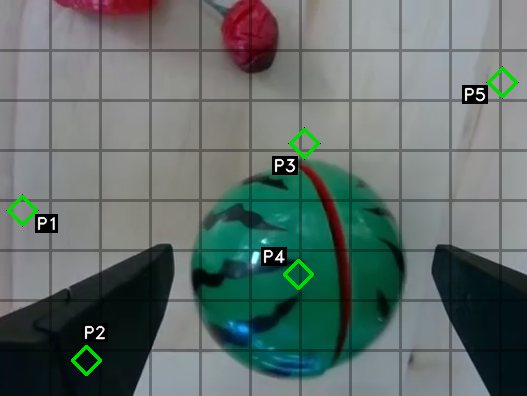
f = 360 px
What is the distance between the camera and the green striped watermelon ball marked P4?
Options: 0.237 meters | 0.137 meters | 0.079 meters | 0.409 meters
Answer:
0.079 meters
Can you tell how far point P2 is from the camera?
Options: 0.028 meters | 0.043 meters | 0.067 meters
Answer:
0.067 meters
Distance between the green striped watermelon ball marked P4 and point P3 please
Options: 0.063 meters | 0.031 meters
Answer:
0.063 meters
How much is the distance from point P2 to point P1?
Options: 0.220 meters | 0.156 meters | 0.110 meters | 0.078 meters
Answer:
0.078 meters
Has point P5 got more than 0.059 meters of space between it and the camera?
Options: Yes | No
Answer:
Yes
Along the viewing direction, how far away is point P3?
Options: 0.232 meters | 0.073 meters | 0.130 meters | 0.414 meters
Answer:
0.130 meters
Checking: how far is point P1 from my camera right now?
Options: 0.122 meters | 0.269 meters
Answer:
0.122 meters
